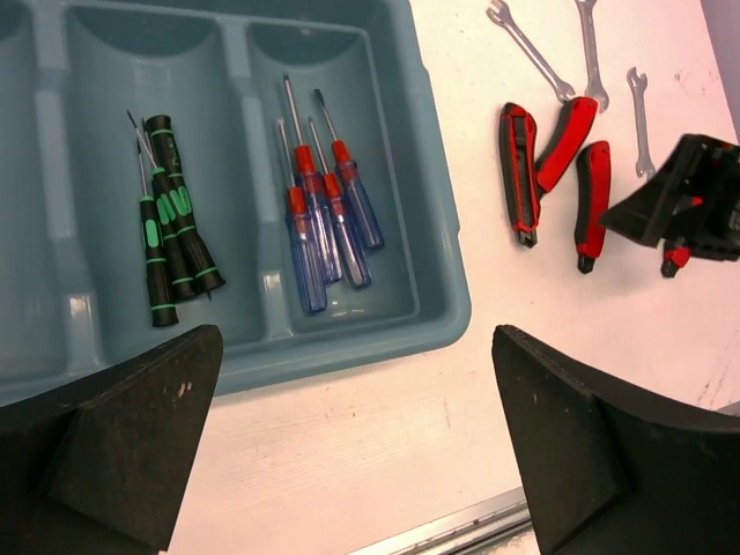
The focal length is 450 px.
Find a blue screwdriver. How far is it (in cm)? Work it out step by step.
Location: (306, 260)
Opposite edges: (281, 119), (316, 312)
Size in the image = sqrt((316 - 281)^2 + (312 - 119)^2) = 196 px
Physical size ≈ 16.3 cm
Depth = focal length * physical size / size in the image = 450 * 16.3 / 196 = 37.4 cm
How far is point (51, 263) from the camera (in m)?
0.264
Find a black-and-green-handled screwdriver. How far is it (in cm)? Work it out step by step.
Location: (157, 280)
Opposite edges: (141, 196), (166, 326)
Size in the image = sqrt((166 - 141)^2 + (326 - 196)^2) = 132 px
Physical size ≈ 9.8 cm
Depth = focal length * physical size / size in the image = 450 * 9.8 / 132 = 33.4 cm
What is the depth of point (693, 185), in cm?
38.5
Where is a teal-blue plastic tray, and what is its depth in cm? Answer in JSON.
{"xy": [204, 63], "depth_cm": 35.6}
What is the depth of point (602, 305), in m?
0.504
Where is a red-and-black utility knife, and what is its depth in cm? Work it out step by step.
Location: (594, 158)
Opposite edges: (591, 271), (594, 144)
Size in the image = sqrt((594 - 591)^2 + (271 - 144)^2) = 127 px
Physical size ≈ 14.7 cm
Depth = focal length * physical size / size in the image = 450 * 14.7 / 127 = 52.1 cm
